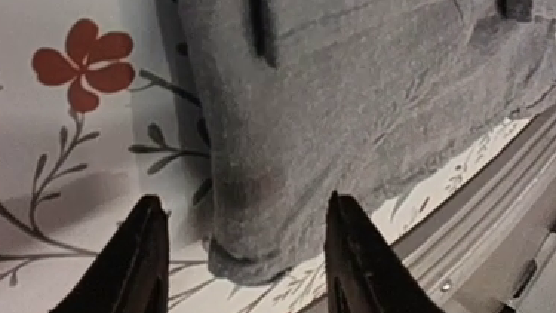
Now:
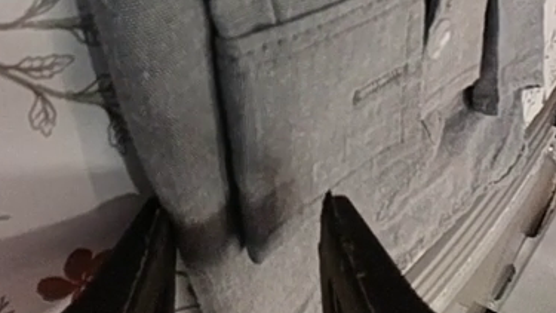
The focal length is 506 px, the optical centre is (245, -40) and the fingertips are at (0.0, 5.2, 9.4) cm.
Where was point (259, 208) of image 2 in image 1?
out of view
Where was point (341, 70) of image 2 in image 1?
out of view
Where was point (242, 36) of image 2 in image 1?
out of view
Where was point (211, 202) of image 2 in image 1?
out of view
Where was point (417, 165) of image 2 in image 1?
[449, 46]
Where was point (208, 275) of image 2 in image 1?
[217, 67]
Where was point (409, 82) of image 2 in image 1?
out of view
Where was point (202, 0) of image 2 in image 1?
out of view
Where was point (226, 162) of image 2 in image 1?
out of view
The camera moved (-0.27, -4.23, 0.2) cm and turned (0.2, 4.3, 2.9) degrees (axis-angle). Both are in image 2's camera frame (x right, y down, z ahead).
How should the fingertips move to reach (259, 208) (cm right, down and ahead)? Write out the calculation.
Match in image 1: out of view, so can't triangulate
Estimated depth ≈ 9.2 cm
Right of the camera ≈ 0.3 cm
Down from the camera ≈ 4.9 cm
From the fingertips = (right, down, depth) - fingertips = (0.3, 4.9, 9.2) - (0.0, 5.2, 9.4) = (0.3, -0.3, -0.2) cm
Between the fingers? yes
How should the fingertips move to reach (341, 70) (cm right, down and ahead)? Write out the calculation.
Match in image 1: out of view, so can't triangulate
Estimated depth ≈ 9.8 cm
Right of the camera = (x - centre x) × depth / focal length = (341 - 245) × 9.8 / 506 = 1.9 cm
Down from the camera = (y - centre y) × depth / focal length = (70 - (-40)) × 9.8 / 506 = 2.1 cm
From the fingertips = (right, down, depth) - fingertips = (1.9, 2.1, 9.8) - (0.0, 5.2, 9.4) = (1.9, -3.1, 0.4) cm
Between the fingers? no
